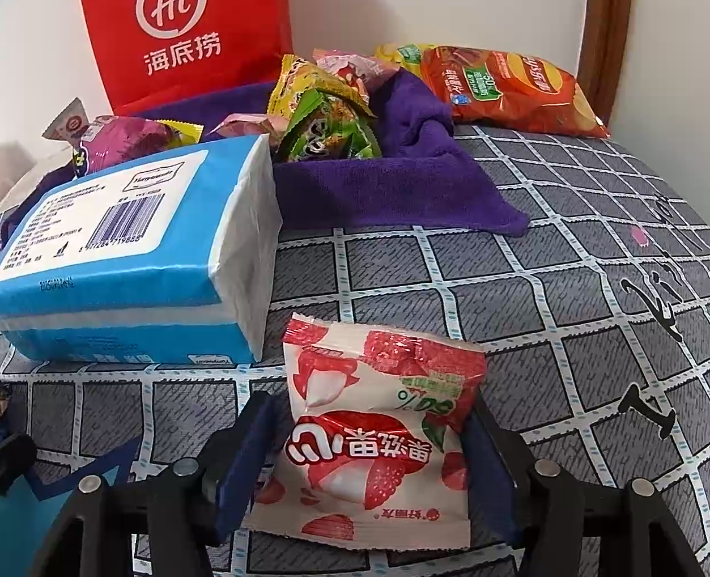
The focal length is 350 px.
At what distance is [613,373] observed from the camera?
0.11 meters

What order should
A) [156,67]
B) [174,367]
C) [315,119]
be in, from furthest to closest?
[156,67], [315,119], [174,367]

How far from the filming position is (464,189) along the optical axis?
0.17 meters

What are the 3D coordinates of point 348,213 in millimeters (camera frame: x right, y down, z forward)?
(-3, -39, 180)

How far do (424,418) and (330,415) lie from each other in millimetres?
27

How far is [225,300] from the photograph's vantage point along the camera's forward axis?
0.333 ft

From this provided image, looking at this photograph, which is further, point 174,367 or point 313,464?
point 174,367

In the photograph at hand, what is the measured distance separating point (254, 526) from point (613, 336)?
6.42 inches

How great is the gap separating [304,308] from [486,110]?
246mm

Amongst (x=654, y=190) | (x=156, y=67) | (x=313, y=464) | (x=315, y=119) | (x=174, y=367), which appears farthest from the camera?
(x=156, y=67)

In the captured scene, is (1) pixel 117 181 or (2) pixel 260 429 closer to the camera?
(2) pixel 260 429

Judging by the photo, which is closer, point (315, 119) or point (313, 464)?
point (313, 464)

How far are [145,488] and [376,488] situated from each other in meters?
0.06

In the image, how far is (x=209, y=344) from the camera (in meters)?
0.12

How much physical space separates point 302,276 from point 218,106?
0.26m

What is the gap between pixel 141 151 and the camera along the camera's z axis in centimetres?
19.5

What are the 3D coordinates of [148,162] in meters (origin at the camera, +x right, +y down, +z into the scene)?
(-0.097, -0.060, 0.135)

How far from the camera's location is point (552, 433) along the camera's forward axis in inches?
4.06

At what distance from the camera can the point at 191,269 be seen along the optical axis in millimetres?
92

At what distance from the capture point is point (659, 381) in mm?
107

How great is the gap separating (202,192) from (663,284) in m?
0.24

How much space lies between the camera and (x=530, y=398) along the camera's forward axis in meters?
0.11

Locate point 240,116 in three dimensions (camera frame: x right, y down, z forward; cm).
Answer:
(-7.5, -11.3, 20.0)
